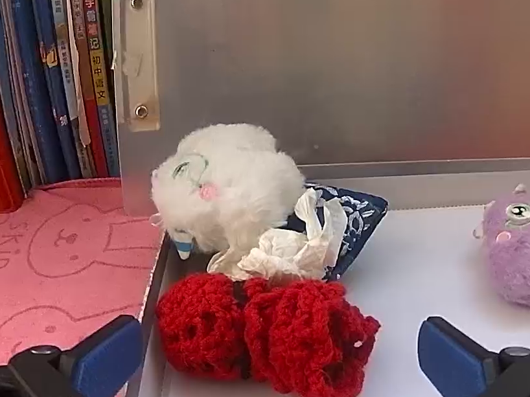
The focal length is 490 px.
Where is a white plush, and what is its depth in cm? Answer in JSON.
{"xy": [225, 187], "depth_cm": 22.4}
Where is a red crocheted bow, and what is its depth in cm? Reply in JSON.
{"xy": [294, 336], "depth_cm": 16.5}
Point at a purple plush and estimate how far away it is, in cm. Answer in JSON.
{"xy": [528, 234], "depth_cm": 23.1}
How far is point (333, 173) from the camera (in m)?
0.301
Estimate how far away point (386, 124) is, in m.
0.329
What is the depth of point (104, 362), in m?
0.113
